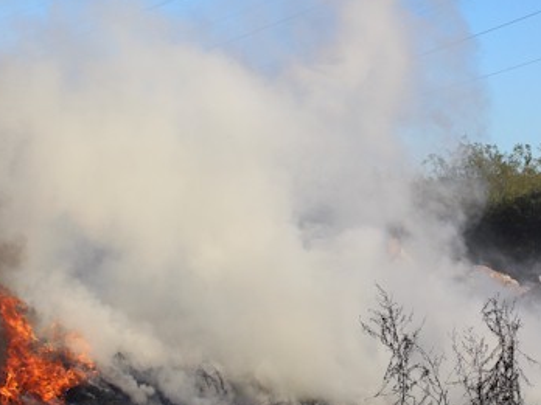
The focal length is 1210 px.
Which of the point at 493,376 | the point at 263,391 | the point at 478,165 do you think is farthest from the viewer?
the point at 478,165

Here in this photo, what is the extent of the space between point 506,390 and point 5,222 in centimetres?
584

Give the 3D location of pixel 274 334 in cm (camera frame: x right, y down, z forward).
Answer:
(4, 137, 1255)

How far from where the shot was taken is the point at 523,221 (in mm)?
28541

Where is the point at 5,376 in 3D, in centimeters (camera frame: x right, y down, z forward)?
(-260, 172, 1224)

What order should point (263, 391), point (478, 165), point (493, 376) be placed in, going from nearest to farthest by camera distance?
point (493, 376)
point (263, 391)
point (478, 165)

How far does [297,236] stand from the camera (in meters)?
13.2

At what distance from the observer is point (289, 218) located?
13253 millimetres

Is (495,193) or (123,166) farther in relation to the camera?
(495,193)

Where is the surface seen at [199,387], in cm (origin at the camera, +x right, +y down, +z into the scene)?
(-72, 189, 1249)

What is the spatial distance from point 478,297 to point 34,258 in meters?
5.07

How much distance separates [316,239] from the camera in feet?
44.2

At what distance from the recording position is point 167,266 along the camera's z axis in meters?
12.9

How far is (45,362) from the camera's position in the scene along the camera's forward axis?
40.9 feet

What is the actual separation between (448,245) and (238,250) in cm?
347

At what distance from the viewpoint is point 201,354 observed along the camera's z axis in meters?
12.7

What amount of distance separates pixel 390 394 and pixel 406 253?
2.71m

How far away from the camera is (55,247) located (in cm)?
1302

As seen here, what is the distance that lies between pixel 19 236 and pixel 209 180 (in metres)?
2.05

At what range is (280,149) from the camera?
531 inches

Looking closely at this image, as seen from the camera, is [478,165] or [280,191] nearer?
[280,191]

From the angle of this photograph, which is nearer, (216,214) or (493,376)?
(493,376)

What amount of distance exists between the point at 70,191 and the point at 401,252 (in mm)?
3843
